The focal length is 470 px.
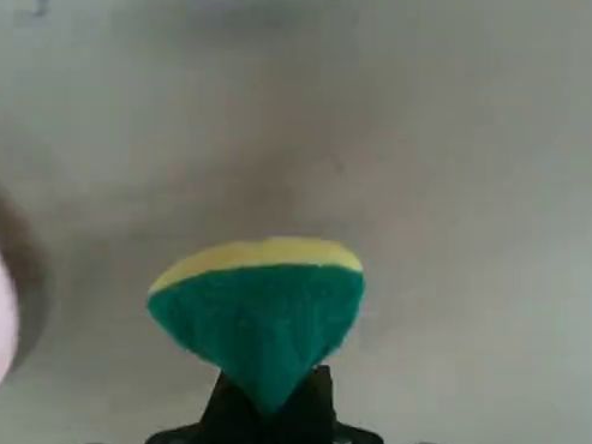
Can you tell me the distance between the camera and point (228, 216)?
0.243 m

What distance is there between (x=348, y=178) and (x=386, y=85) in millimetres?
49

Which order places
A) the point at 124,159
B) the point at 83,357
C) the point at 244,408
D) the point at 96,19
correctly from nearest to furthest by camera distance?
the point at 244,408
the point at 96,19
the point at 124,159
the point at 83,357

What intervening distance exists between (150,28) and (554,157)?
21.6cm

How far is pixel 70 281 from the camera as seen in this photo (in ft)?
0.813

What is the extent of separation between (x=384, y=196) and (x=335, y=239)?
36 millimetres

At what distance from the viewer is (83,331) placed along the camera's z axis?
0.264m

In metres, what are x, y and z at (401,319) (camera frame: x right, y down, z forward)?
(0.068, 0.063, 0.293)

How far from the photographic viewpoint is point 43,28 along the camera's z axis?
19.3 centimetres

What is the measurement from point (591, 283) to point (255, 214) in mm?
232

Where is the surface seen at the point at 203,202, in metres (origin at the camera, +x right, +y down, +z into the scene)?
(-0.047, -0.010, 0.238)

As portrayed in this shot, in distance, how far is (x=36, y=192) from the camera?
22.4 centimetres

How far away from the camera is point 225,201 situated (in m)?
0.239

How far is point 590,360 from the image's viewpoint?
33.8 centimetres

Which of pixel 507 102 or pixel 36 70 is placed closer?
pixel 36 70

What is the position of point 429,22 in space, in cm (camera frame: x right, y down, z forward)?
(6.1, -9.1, 21.3)

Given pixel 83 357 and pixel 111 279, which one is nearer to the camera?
pixel 111 279

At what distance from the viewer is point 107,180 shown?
0.226 metres

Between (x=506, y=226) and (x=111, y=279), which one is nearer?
(x=111, y=279)

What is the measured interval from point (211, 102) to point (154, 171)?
0.143ft

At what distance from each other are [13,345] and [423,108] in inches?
9.27

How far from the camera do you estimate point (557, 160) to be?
256 mm

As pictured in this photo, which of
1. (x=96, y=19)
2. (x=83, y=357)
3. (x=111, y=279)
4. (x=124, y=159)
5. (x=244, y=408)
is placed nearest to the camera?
(x=244, y=408)
